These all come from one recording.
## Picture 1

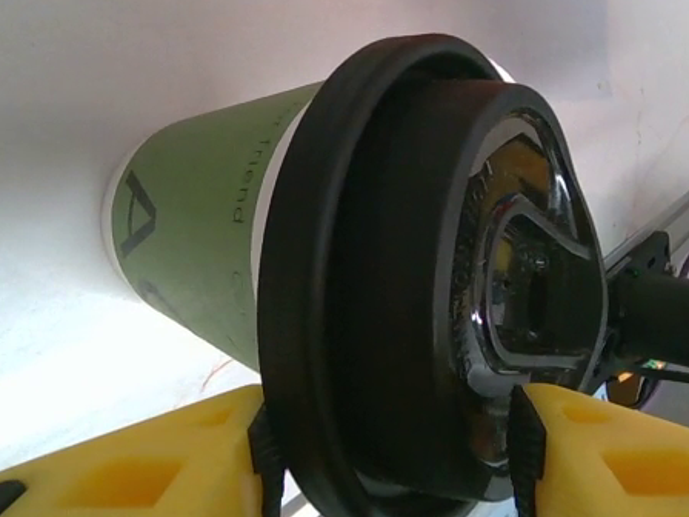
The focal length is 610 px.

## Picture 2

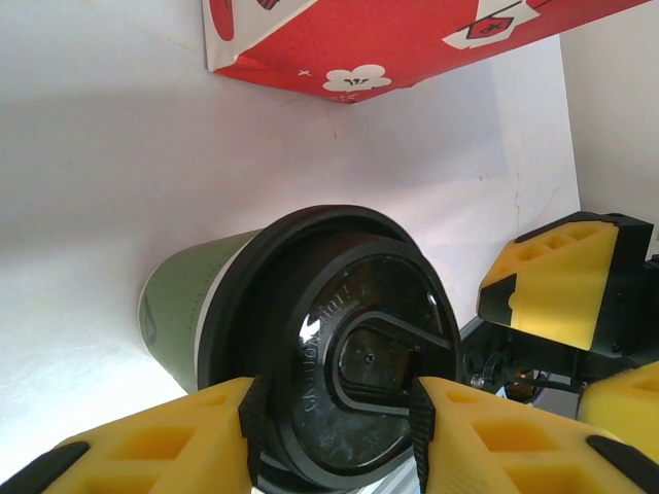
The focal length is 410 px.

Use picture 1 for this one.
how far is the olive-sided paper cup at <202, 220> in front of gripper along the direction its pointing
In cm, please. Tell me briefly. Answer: Looks like 4.1 cm.
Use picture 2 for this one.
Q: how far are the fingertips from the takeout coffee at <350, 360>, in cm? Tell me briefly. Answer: Close to 1.8 cm.
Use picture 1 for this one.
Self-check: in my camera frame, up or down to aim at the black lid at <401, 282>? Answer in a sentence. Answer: Shift up.
